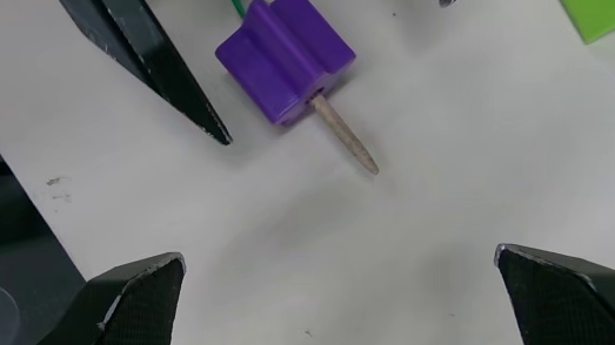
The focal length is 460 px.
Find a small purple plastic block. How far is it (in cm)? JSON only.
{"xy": [286, 56], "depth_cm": 13.2}
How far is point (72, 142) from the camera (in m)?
0.150
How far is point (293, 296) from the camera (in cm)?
15.1
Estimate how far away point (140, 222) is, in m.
0.149
